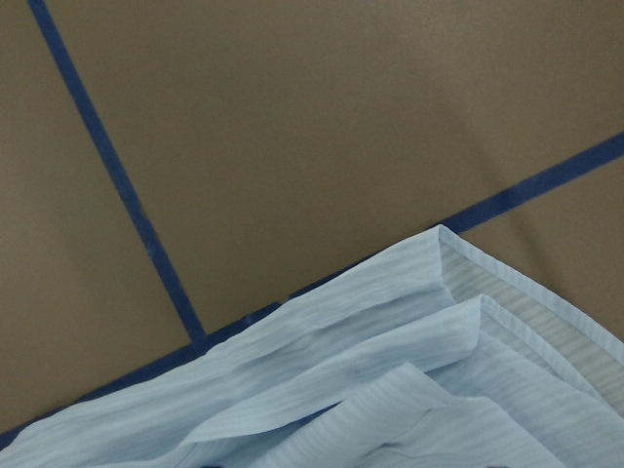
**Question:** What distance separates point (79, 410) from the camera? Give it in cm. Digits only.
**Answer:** 25.6

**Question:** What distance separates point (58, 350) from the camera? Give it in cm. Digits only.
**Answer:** 26.6

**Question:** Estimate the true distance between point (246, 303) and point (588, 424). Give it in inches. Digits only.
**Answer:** 6.9

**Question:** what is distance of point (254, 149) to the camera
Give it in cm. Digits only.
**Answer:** 24.0

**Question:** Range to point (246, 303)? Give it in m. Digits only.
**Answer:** 0.241

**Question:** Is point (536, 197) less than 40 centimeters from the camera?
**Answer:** yes

